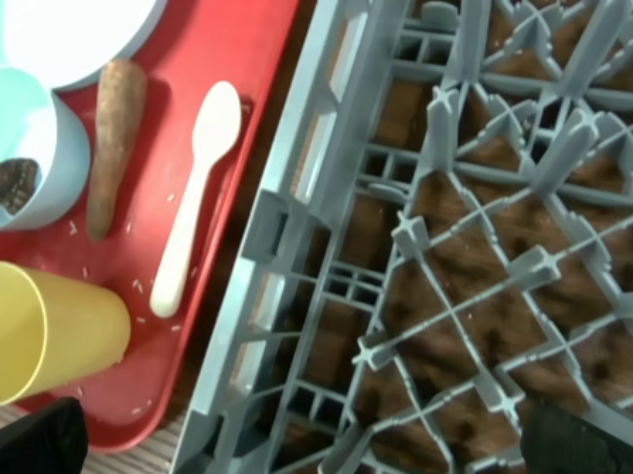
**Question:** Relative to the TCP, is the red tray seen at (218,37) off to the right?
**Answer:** no

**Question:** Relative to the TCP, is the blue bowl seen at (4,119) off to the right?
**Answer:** no

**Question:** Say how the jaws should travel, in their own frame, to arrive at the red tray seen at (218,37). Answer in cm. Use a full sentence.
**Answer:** Move 6.2 cm to the left, 7.6 cm up and 28.4 cm forward.

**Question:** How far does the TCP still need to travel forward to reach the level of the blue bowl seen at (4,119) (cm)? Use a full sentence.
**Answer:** The axial distance from the jaws to the blue bowl seen at (4,119) is 28.2 cm.

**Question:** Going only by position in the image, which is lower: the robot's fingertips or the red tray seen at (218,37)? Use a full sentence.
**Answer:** The robot's fingertips are lower in the image.

